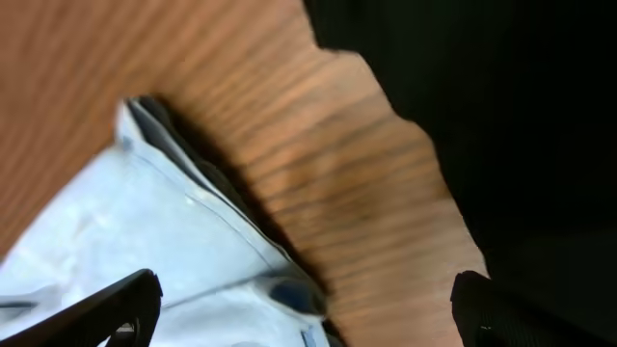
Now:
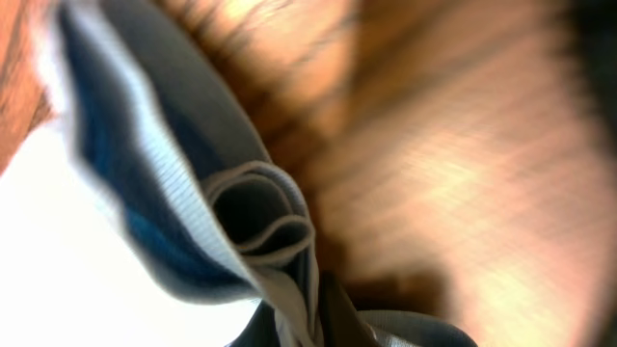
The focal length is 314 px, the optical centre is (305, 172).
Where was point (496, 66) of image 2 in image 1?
[402, 157]
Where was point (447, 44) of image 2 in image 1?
[378, 141]
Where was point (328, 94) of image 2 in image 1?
[316, 151]
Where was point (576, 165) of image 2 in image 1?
[451, 228]
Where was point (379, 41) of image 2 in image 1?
[345, 131]
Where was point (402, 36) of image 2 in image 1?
[356, 131]
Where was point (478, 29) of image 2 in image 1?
[393, 137]
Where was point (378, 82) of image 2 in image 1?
[342, 151]
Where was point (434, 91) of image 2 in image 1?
[371, 163]
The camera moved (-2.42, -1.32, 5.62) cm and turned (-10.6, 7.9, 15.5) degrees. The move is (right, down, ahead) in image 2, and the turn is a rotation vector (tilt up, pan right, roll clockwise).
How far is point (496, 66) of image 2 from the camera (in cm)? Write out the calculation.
Same point in image 1: (402, 157)
Lens distortion: small
With the camera's turn undone = (402, 157) rotated by (10.6, -7.9, -15.5) degrees = (344, 80)
Parallax in x = 344 - 496 = -152 px
Pixels from centre = 344 - 305 = 39 px
Depth = (focal length × move right - pixels from centre × move ahead) / parallax = (314 × (-2.42) - 39 × 5.62) / (-152) = (-759.88 - 219.18) / (-152) = -979.06 / (-152) = 6.4 cm
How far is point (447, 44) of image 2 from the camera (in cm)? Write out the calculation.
Same point in image 1: (378, 141)
Lens distortion: small
With the camera's turn undone = (378, 141) rotated by (10.6, -7.9, -15.5) degrees = (317, 69)
Parallax in x = 317 - 447 = -130 px
Pixels from centre = 317 - 305 = 12 px
Depth = (focal length × move right - pixels from centre × move ahead) / parallax = (314 × (-2.42) - 12 × 5.62) / (-130) = (-759.88 - 67.44) / (-130) = -827.32 / (-130) = 6.4 cm
